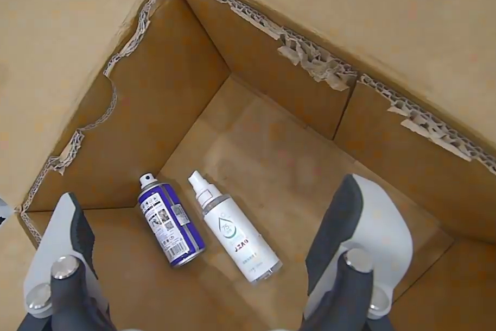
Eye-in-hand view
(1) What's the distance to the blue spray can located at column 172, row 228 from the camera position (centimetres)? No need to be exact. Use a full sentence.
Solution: From the viewpoint of this photo, the blue spray can located at column 172, row 228 is 29 cm away.
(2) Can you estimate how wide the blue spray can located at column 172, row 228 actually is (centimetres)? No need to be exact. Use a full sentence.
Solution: The real width of the blue spray can located at column 172, row 228 is roughly 4 cm.
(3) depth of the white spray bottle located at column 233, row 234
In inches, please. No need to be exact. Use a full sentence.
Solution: The white spray bottle located at column 233, row 234 is at a depth of 10 in.
